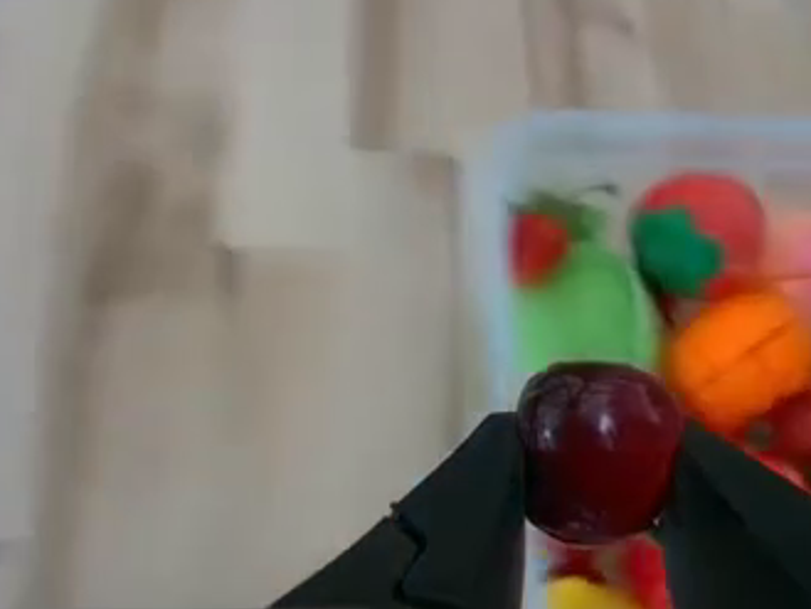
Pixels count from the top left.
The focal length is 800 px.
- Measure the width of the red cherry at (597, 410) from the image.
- approximately 0.7 in
